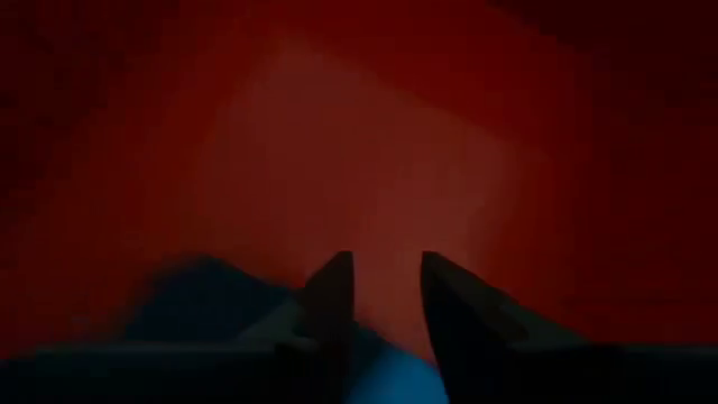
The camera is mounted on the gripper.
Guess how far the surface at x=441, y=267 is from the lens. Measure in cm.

About 9.2 cm from the camera.

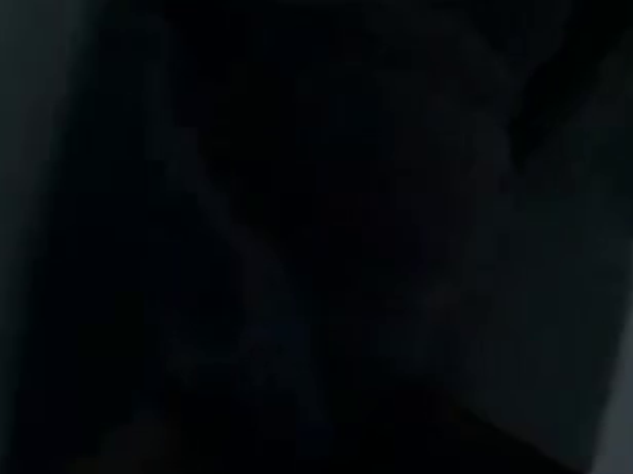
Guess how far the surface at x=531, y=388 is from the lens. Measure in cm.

About 21.4 cm from the camera.

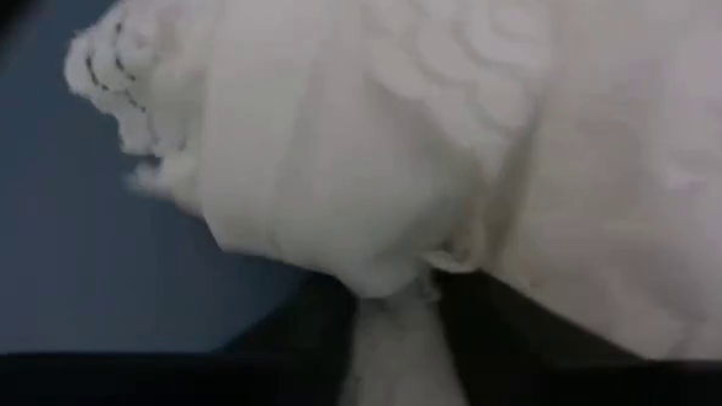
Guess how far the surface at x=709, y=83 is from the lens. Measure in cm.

About 10.5 cm from the camera.

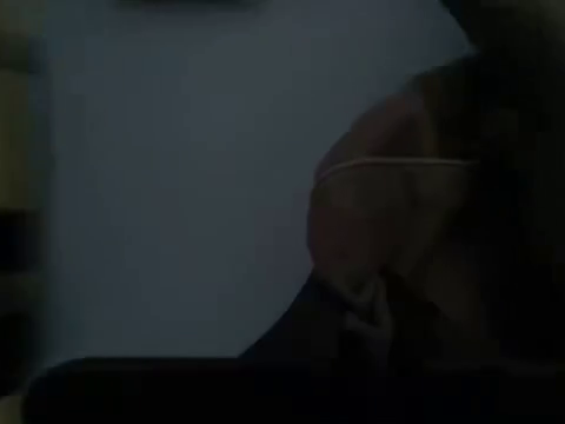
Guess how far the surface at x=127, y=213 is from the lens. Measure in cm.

About 29.4 cm from the camera.

